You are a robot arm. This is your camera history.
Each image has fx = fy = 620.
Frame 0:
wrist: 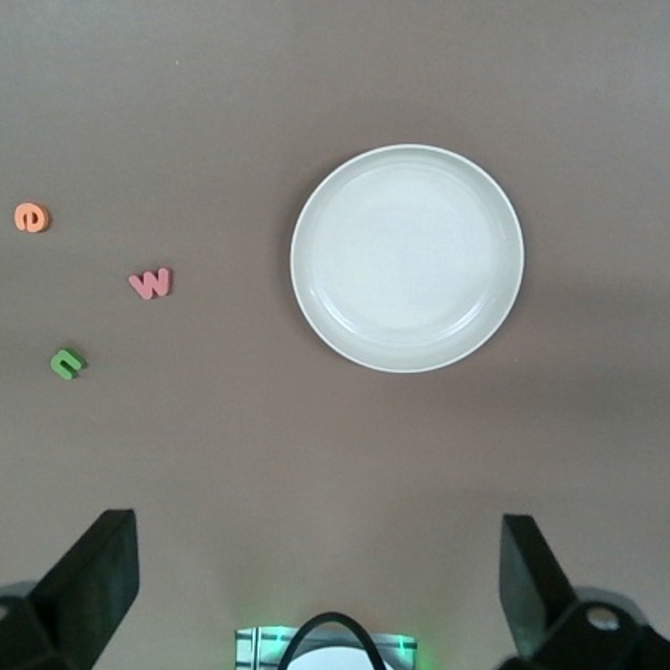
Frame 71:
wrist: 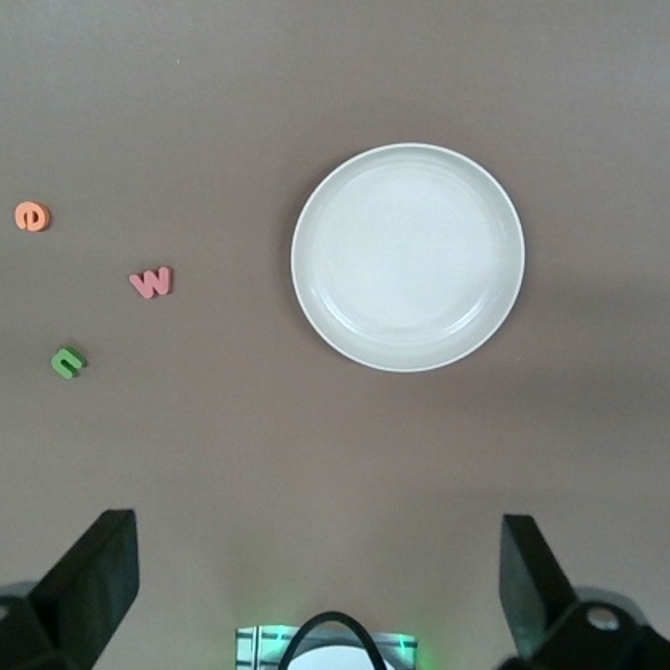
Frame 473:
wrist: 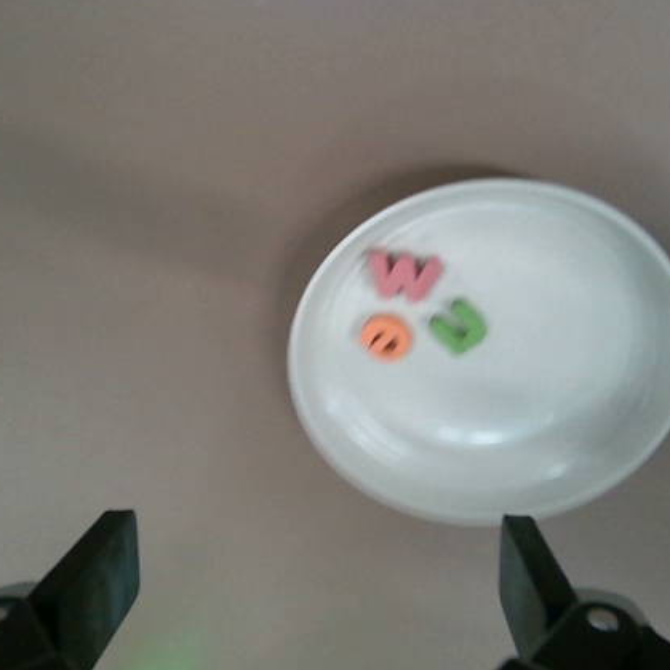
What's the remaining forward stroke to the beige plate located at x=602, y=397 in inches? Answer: Roughly 6.4in
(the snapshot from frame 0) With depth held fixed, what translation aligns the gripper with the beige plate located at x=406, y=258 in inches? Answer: 2.0in to the right, 2.1in up
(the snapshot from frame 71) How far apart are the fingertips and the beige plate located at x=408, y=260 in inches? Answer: Roughly 15.6in
